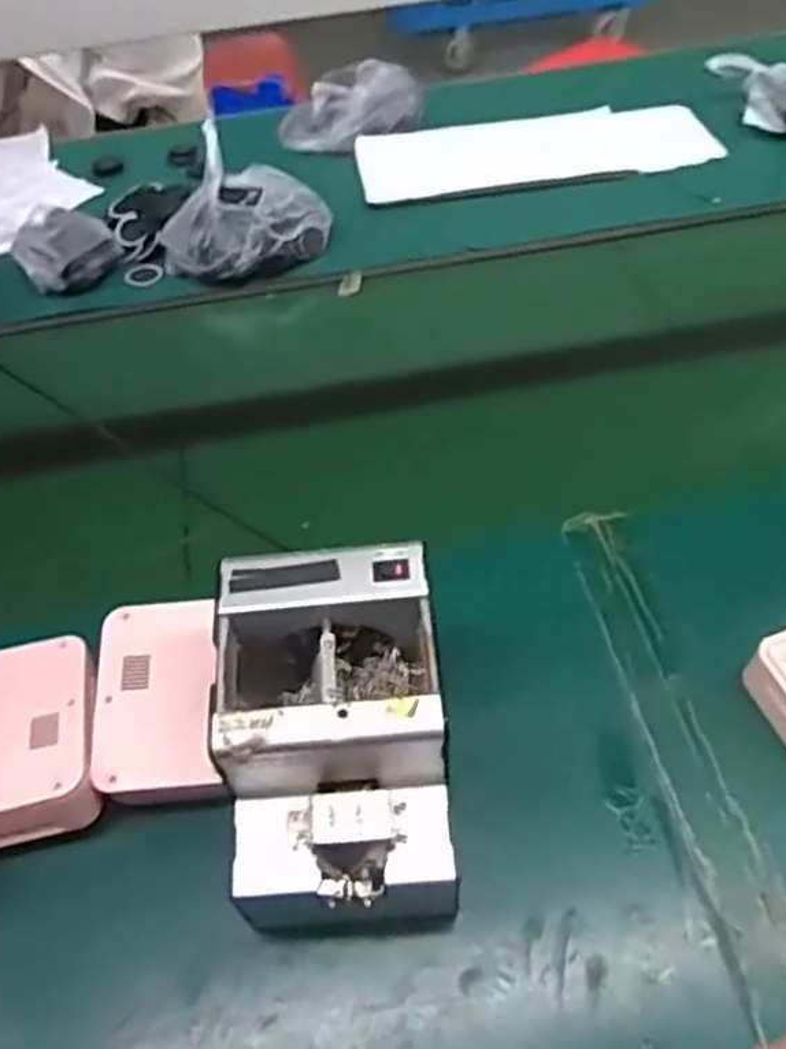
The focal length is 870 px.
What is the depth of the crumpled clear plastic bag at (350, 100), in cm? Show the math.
Edge pixels: (278, 135), (418, 82)
Physical size ≈ 19.9 cm
Size in pixels = sqrt((418 - 278)^2 + (135 - 82)^2) = 150 px
Depth = focal length * physical size / size in pixels = 870 * 19.9 / 150 = 115.4 cm
